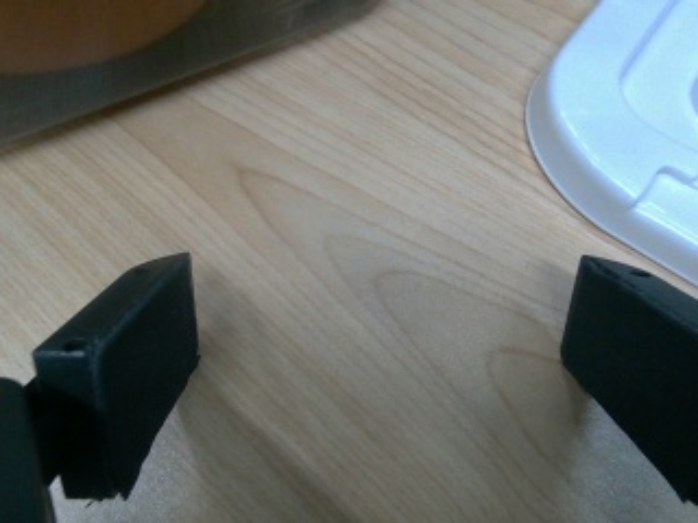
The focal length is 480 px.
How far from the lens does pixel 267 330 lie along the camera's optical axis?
103 mm

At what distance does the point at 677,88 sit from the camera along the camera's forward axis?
132 millimetres

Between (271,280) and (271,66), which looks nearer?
(271,280)

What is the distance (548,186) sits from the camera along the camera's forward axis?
0.123 meters

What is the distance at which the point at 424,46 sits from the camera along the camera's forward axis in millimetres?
147

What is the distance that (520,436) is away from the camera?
94 millimetres

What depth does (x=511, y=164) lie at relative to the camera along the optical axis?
0.126 metres

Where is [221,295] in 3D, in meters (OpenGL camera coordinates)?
(-0.029, -0.008, -0.107)

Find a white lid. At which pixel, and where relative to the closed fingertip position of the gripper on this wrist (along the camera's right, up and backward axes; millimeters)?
(681, 131), offset (80, 40, -11)

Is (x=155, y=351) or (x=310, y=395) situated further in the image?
(x=310, y=395)

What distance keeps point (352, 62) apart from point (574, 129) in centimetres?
6.6

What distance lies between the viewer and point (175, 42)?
0.129 meters

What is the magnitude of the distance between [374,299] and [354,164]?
1.53 inches

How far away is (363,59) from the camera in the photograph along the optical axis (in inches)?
5.68

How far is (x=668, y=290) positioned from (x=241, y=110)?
0.110 meters

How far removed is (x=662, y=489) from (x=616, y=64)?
0.108 meters

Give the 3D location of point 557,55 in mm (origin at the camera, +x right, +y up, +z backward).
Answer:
(59, 58, -136)

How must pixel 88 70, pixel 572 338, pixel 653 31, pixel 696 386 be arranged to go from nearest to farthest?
pixel 696 386
pixel 572 338
pixel 88 70
pixel 653 31
